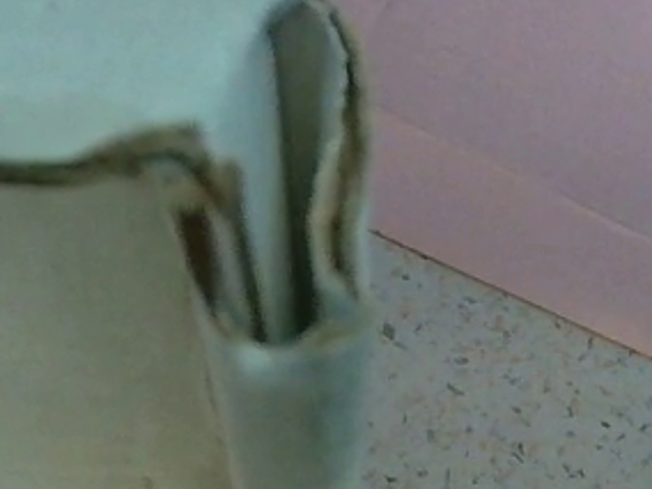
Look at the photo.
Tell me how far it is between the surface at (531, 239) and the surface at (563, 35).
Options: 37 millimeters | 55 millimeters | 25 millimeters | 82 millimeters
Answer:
55 millimeters
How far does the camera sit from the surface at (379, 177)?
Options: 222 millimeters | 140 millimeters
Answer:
222 millimeters
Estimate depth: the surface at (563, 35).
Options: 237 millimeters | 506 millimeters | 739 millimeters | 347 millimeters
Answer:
237 millimeters
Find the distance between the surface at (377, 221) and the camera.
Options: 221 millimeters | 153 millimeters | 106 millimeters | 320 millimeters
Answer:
221 millimeters
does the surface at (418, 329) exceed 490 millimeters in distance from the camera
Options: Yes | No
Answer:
No
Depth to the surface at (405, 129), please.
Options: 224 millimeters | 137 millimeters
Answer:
224 millimeters
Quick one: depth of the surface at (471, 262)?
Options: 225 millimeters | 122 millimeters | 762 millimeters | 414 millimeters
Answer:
225 millimeters
